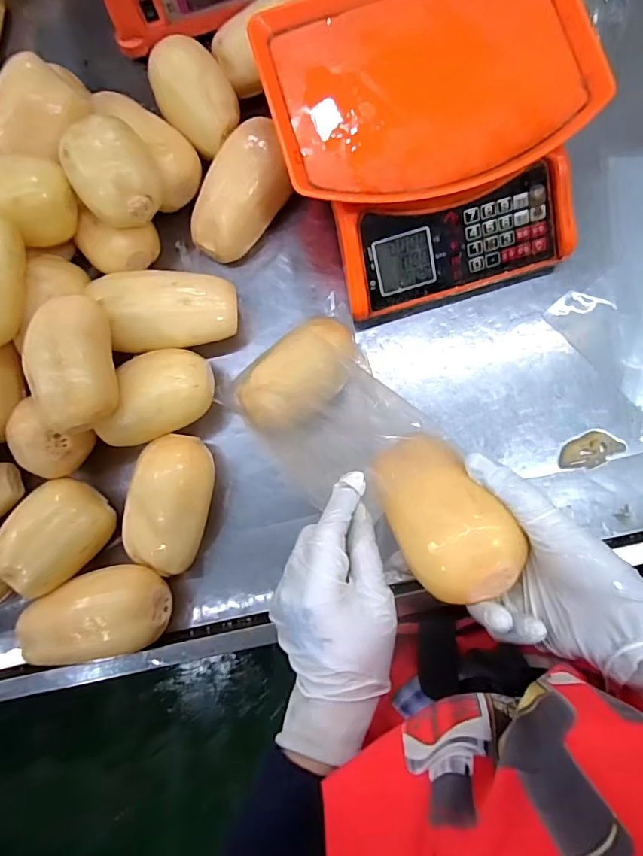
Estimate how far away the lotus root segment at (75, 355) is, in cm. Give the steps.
Edges: (66, 295), (66, 433)
Real span ≈ 12.7 cm
Span in the image = 433 − 295 = 138 px
Focal length ≈ 480 px
Distance from the camera = focal length × real span ÷ span in the image = 480 × 12.7 ÷ 138 = 44.2 cm
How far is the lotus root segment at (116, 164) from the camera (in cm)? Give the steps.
Edges: (81, 120), (144, 226)
Real span ≈ 12.4 cm
Span in the image = √((144 − 81)² + (226 − 120)²) = 123 px
Distance from the camera = focal length × real span ÷ span in the image = 480 × 12.4 ÷ 123 = 48.4 cm
